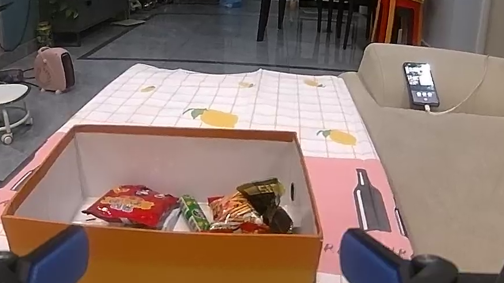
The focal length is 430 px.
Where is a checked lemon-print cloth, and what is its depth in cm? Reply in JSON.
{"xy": [222, 99], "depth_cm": 97.3}
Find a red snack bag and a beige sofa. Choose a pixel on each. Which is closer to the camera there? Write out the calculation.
Red snack bag: at (130, 206), depth ≈ 49.8 cm
Beige sofa: at (481, 180), depth ≈ 63.8 cm
Compare the depths: 49.8 < 63.8
Closer to the camera: red snack bag
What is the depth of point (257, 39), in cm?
343.3
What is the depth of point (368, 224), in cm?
54.4
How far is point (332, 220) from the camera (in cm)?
55.8
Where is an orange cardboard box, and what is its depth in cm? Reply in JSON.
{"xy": [165, 275], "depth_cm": 37.1}
